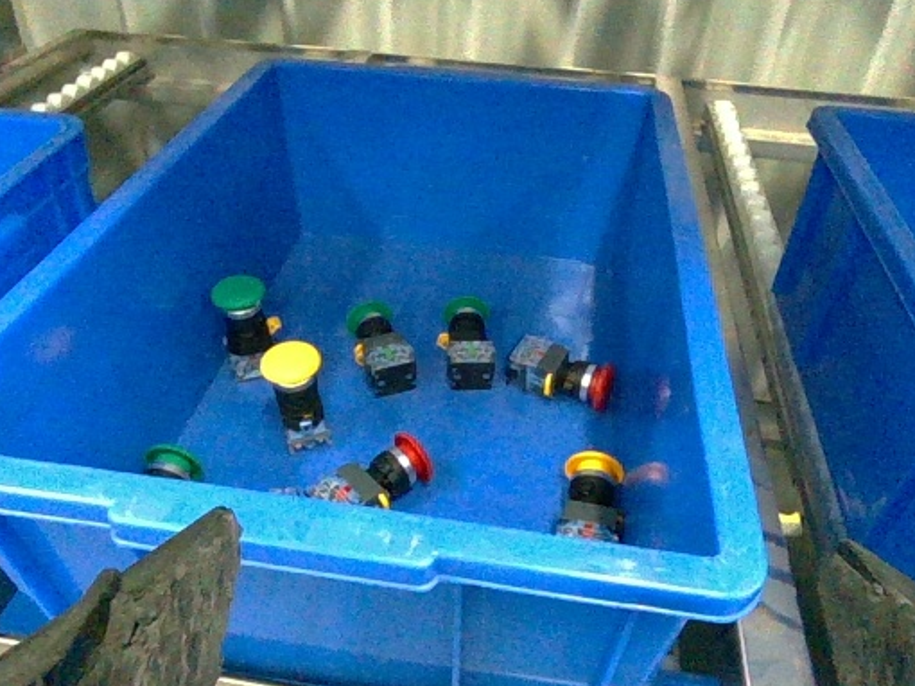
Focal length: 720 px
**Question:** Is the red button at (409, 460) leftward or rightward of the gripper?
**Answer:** left

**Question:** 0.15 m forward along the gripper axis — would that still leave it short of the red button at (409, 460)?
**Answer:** yep

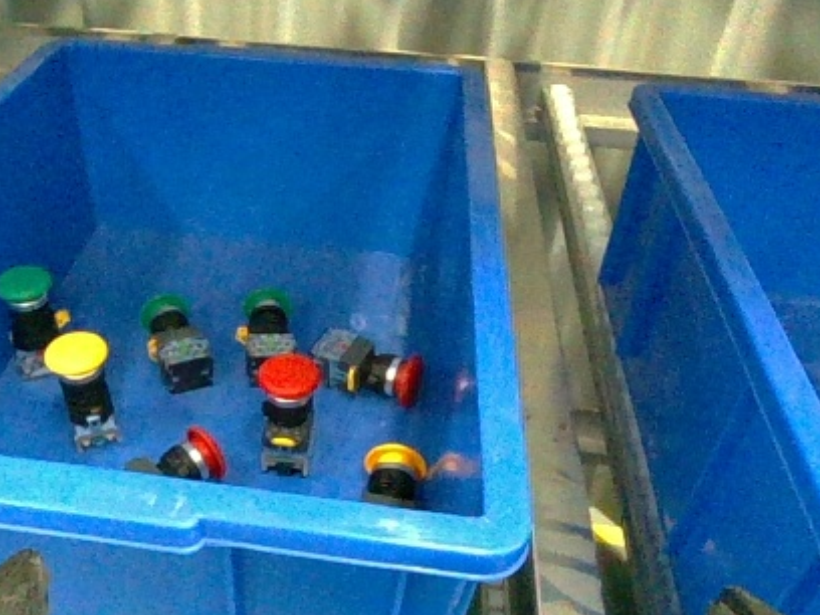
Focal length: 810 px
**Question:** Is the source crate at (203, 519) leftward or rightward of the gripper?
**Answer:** left

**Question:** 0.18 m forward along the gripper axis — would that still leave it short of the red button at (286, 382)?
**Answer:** yep

